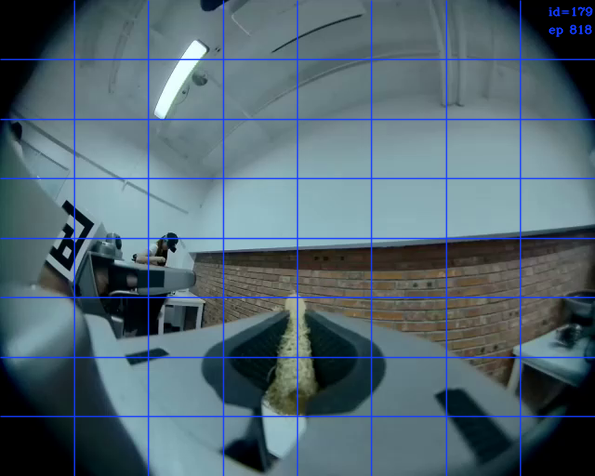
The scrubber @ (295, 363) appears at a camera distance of 0.079 m.
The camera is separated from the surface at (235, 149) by 1.972 m.
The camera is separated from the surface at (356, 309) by 0.765 m.
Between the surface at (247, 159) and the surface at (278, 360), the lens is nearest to the surface at (278, 360).
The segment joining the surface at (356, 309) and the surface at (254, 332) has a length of 0.866 m.
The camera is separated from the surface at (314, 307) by 0.899 m.
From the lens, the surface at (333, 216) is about 0.898 m away.
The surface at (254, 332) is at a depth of 0.073 m.
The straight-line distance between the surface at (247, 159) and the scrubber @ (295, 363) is 2.436 m.
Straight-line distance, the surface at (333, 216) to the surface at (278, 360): 0.884 m.
